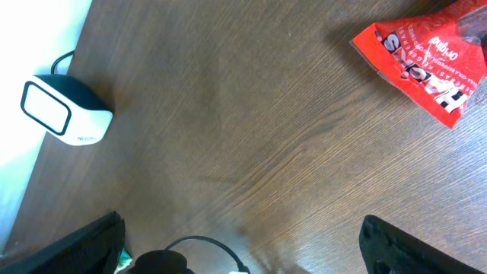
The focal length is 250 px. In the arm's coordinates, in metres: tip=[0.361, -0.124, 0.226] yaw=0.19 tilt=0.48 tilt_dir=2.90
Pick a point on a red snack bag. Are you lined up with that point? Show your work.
Red snack bag: at (423, 50)
Where the gripper would land: (323, 125)
Error right in the picture ≈ 0.081 m
Error up in the picture ≈ 0.079 m
Picture right, in the arm's axes = (cos(yaw), sin(yaw)) = (cos(0.19), sin(0.19)) = (0.982, 0.189)
Picture up, in the arm's axes = (-sin(yaw), cos(yaw)) = (-0.189, 0.982)
Move = error right × picture right + error up × picture up = 0.081 × (0.982, 0.189) + 0.079 × (-0.189, 0.982) = (0.065, 0.093) m
Goal = tip + move = (0.361, -0.124) + (0.065, 0.093) = (0.426, -0.031) m
Distance to move = √(0.065² + 0.093²) = 0.113 m
Lined up (within 0.02 m)? 0.113 ≥ 0.02, so no
